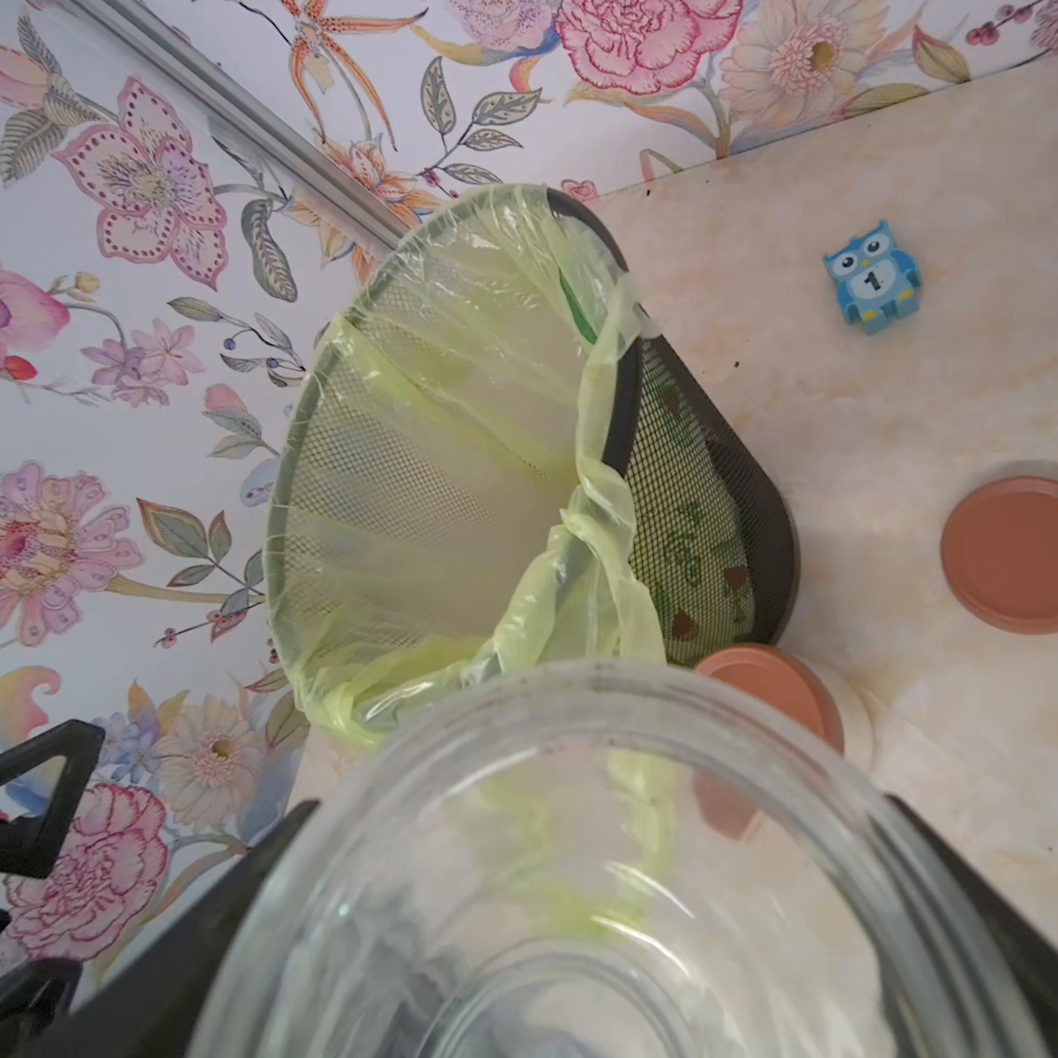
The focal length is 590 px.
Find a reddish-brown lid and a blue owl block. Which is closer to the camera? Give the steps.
Reddish-brown lid: pixel (1028, 534), depth ≈ 33.2 cm
Blue owl block: pixel (875, 273), depth ≈ 42.6 cm
Comparison: 33.2 < 42.6
Answer: reddish-brown lid
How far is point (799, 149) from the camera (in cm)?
51.6
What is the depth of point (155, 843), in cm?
63.0
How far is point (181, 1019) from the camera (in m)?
0.065
